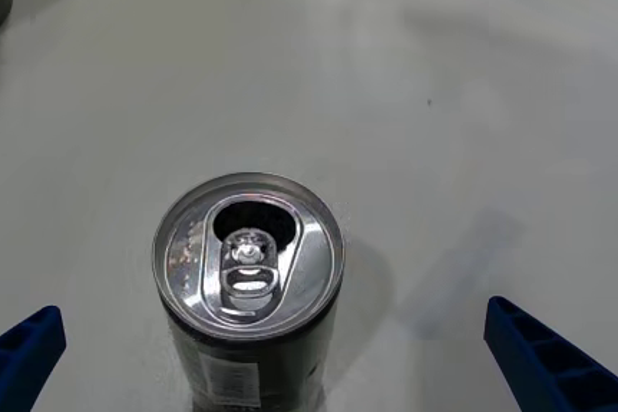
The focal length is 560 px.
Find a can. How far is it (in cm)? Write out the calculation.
Location: (247, 289)
Edges: (173, 332), (340, 280)
Apparent size = sqrt((340 - 173)^2 + (332 - 280)^2) = 175 px
Actual size ≈ 4.6 cm
Depth = focal length * actual size / apparent size = 560 * 4.6 / 175 = 14.7 cm
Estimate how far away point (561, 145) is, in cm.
31.5
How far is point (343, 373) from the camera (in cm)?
23.3
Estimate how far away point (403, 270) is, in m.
0.26
